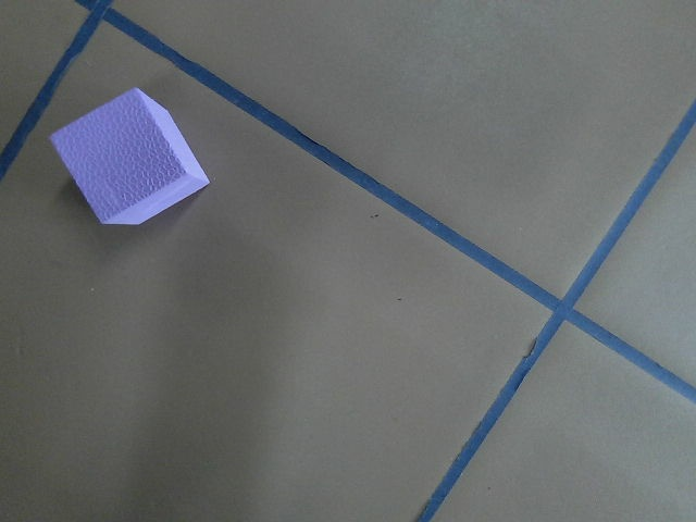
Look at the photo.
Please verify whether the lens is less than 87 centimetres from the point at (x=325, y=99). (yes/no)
Yes.
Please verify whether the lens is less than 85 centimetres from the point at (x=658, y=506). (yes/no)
Yes.
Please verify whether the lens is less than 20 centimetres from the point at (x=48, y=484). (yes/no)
No.
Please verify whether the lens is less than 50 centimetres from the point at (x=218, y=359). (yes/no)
Yes.
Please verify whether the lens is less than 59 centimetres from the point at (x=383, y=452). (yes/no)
Yes.
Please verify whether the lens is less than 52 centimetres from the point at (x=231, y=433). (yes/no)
Yes.
